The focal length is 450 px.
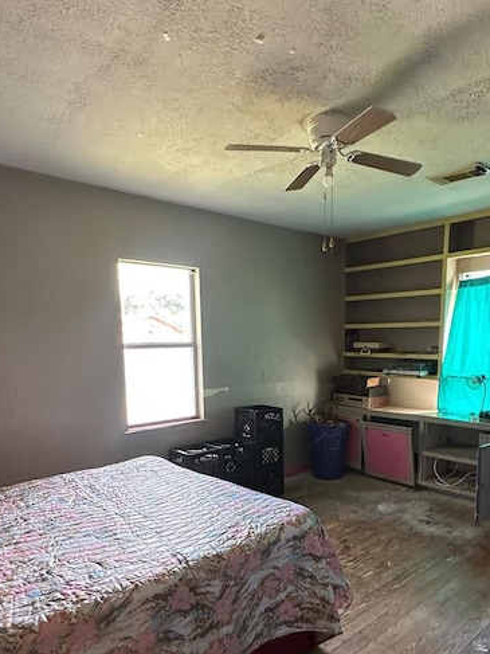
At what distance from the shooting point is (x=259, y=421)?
4173mm

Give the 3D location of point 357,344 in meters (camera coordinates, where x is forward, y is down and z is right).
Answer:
(5.32, 0.25, 1.36)

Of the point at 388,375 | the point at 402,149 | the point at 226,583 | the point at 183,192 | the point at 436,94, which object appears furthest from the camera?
the point at 388,375

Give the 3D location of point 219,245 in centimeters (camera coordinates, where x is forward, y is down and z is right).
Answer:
(438, -69, -21)

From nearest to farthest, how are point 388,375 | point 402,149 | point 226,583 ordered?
point 226,583 → point 402,149 → point 388,375

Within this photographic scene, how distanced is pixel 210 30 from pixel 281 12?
271mm

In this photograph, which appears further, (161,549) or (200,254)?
(200,254)

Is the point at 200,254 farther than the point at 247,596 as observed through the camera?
Yes

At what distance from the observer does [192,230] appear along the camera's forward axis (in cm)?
420

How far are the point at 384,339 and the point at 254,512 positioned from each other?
366 centimetres

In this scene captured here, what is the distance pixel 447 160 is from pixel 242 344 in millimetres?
2299

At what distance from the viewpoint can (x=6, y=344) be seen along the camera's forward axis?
3189 mm

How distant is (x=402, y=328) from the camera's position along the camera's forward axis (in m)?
4.99

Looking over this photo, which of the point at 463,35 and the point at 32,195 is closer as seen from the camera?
the point at 463,35

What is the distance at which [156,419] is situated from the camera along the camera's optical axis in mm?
3959

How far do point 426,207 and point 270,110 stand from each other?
231cm

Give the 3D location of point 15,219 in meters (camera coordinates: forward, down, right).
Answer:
(3.31, -0.66, -1.51)

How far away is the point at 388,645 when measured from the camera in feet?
6.37

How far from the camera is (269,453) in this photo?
4.20m

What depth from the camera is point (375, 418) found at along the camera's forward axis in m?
4.70

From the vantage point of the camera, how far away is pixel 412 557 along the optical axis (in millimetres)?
2806

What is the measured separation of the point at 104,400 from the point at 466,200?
11.4 ft

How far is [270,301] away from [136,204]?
61.8 inches
